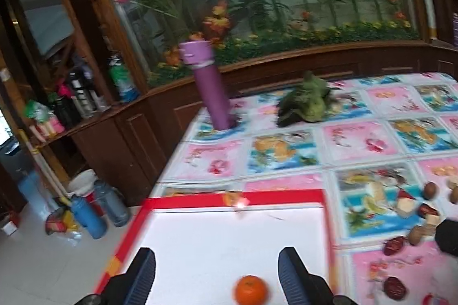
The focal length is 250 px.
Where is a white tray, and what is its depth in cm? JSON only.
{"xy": [201, 239], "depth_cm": 31.4}
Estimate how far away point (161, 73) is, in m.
1.34
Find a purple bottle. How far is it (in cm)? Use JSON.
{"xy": [207, 85], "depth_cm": 50.7}
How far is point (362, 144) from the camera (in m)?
0.37
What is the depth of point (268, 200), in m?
0.32
